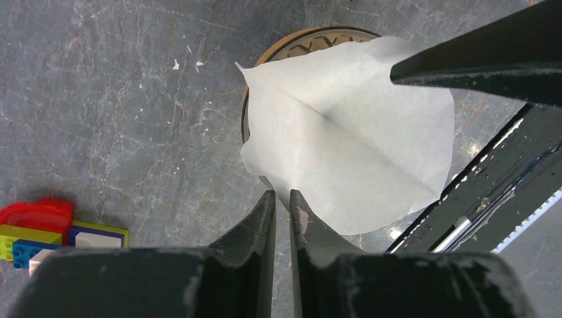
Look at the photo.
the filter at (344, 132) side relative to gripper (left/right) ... right
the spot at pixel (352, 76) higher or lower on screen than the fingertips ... higher
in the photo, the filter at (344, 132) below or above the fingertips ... above
